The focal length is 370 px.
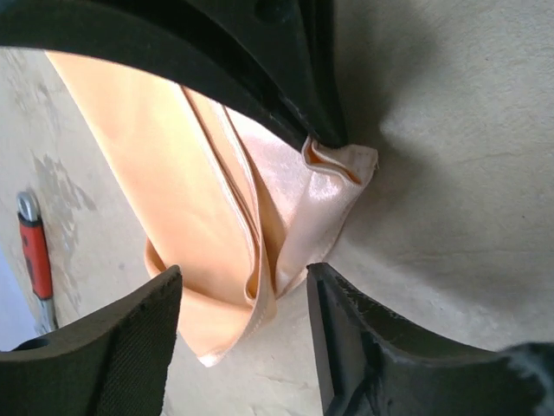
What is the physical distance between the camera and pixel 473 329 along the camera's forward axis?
0.459ft

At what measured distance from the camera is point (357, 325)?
0.295 feet

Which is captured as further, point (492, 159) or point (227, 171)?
point (227, 171)

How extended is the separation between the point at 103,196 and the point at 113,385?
0.789 ft

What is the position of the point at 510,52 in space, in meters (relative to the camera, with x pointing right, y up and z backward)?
(0.069, 0.046, -0.111)

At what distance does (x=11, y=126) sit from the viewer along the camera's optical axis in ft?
1.225

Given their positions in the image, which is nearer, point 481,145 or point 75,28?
point 75,28

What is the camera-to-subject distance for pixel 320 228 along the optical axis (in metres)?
0.148

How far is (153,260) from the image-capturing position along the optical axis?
0.230 metres

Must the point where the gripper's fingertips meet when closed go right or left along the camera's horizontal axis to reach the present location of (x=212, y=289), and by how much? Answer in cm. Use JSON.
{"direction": "left", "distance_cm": 2.5}

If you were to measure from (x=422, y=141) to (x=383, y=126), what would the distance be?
0.015 m

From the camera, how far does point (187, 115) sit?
19.4cm

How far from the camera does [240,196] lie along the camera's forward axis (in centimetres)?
18.5

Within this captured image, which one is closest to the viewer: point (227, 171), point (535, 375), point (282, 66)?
point (535, 375)

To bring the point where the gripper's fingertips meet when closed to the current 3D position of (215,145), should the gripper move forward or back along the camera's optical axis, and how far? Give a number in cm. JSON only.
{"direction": "forward", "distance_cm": 4.2}

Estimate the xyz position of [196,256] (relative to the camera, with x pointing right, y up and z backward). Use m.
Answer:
(-0.046, -0.027, -0.207)

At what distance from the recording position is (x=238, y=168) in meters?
0.184

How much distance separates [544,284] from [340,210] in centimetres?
7.0

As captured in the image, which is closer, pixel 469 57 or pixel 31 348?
pixel 31 348

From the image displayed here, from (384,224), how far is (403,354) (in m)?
0.088

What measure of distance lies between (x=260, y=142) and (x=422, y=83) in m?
0.074

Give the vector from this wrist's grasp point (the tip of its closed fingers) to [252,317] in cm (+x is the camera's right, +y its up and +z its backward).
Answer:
(-0.1, -2.8, -3.5)

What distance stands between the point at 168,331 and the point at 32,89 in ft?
0.996

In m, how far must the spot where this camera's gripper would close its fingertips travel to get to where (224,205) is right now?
0.056

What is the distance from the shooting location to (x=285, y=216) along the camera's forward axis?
0.573 ft

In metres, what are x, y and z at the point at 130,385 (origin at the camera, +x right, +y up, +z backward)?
(-0.036, -0.043, -0.088)

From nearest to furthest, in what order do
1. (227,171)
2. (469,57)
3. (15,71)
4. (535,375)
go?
(535,375) → (469,57) → (227,171) → (15,71)
